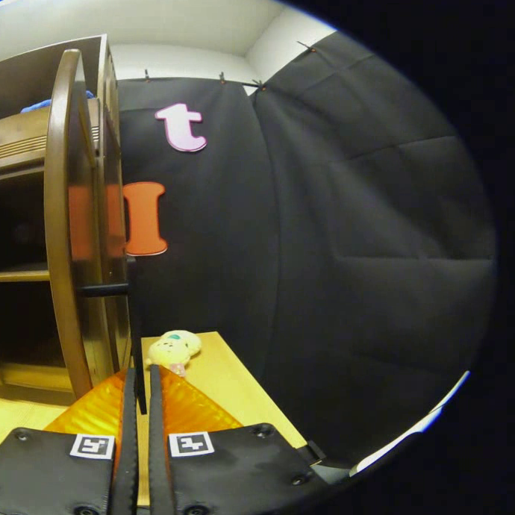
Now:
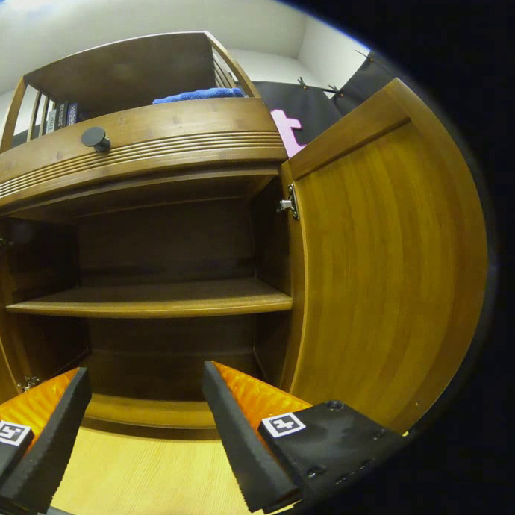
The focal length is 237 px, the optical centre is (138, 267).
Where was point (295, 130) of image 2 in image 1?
[193, 122]
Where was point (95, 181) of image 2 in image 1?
out of view
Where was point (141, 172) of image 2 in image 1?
out of view
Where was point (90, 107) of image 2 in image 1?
out of view
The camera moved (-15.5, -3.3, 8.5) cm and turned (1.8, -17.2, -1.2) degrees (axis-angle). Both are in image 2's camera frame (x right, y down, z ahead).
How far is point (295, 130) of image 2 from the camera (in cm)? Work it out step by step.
Same point in image 1: (193, 122)
Lens distortion: too large to triangulate
Depth ~ 66.7 cm
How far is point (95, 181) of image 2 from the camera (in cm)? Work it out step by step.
Same point in image 1: out of view, so can't triangulate
Depth ~ 38.2 cm
